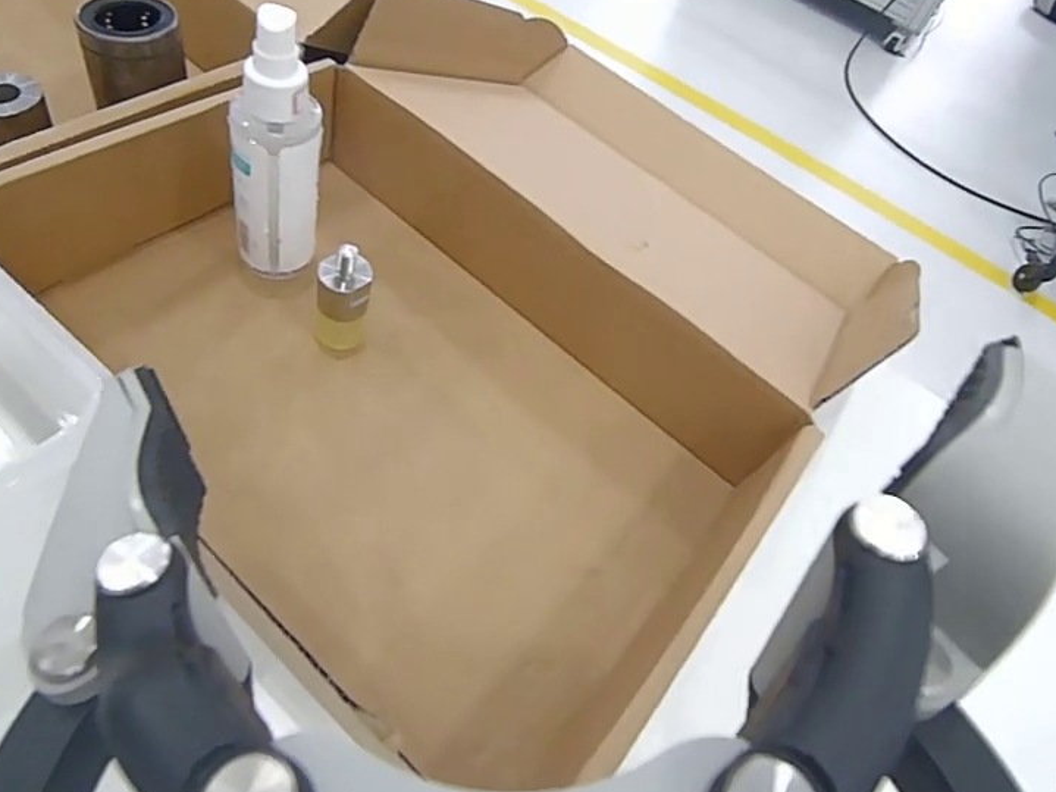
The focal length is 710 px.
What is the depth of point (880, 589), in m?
0.077
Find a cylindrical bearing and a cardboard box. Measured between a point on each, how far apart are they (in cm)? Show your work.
Cylindrical bearing: at (127, 30), depth ≈ 38.8 cm
Cardboard box: at (498, 519), depth ≈ 32.5 cm
Offset in the image plane ≈ 33.4 cm
Depth offset = 38.8 - 32.5 = 6.3 cm
Straight-line distance = √(offset in the image plane² + depth offset²) = √(33.4² + 6.3²) = 34.0 cm
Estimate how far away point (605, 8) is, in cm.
221.5
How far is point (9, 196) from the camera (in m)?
0.293
